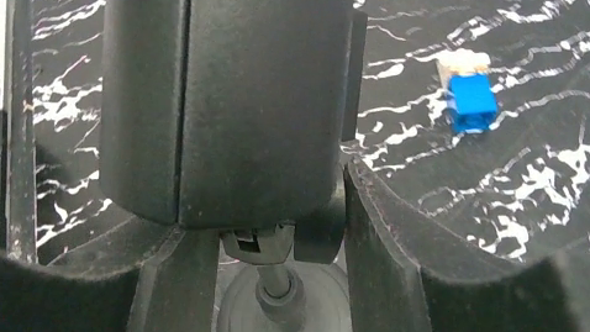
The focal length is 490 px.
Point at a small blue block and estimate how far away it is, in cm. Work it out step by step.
Position in the image: (470, 103)
Opposite edges: (470, 75), (475, 131)
Apparent size = sqrt((475 - 470)^2 + (131 - 75)^2) = 56 px
Actual size: about 5.0 cm
Distance = focal length * actual size / apparent size = 490 * 5.0 / 56 = 43.8 cm
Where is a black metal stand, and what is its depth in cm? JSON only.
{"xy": [284, 327], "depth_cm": 33.9}
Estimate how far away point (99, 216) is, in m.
0.435
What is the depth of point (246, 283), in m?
0.374
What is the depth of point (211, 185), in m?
0.082
